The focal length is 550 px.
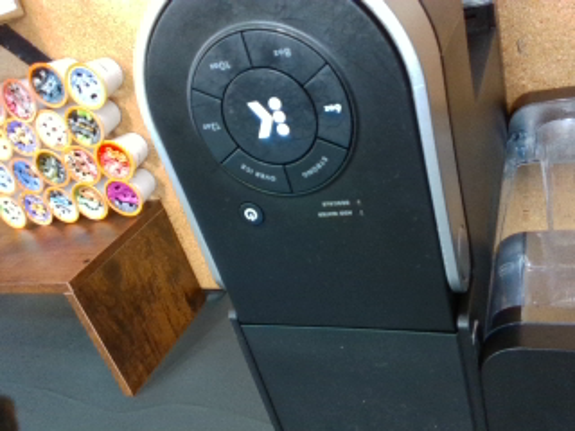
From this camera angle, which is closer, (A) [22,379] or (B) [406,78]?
(B) [406,78]

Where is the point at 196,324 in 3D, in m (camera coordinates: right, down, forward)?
(-0.126, 0.138, 0.698)

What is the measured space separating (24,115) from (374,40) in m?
0.570

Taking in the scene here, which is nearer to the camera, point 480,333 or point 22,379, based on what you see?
point 480,333

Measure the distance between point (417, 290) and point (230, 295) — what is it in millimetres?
95

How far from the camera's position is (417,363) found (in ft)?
0.835

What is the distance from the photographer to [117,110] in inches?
24.56

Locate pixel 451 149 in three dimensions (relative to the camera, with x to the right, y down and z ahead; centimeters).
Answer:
(6.3, -2.6, 22.3)

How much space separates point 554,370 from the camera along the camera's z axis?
0.231 meters

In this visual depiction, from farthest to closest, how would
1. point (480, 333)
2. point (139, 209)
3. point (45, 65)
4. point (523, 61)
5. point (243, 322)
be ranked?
point (139, 209), point (45, 65), point (523, 61), point (243, 322), point (480, 333)

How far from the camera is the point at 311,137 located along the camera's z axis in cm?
20.9

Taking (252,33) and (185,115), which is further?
(185,115)

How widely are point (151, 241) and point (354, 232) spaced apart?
1.597 ft

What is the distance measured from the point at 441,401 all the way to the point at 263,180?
0.136 metres

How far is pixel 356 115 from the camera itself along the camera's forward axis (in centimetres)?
19.9

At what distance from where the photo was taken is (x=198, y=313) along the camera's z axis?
2.392 ft

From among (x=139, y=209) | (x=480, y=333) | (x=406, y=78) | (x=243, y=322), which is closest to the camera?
(x=406, y=78)

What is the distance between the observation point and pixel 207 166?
0.236 metres

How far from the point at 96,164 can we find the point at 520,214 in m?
0.477

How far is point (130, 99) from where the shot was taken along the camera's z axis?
623 mm

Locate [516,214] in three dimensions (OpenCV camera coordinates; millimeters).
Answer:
(135, 0, 338)

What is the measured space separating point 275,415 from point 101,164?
42.1 cm

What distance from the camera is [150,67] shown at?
0.719 feet
